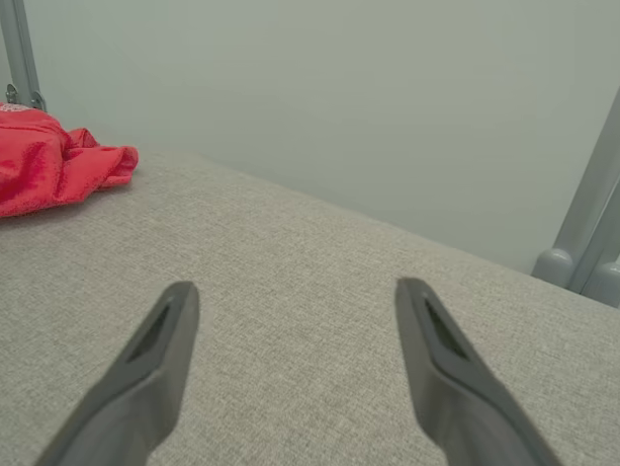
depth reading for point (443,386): 8 cm
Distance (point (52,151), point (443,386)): 31 cm
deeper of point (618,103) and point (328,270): point (618,103)
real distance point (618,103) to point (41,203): 51 cm
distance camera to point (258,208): 35 cm
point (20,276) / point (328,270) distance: 17 cm
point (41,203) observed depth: 29 cm
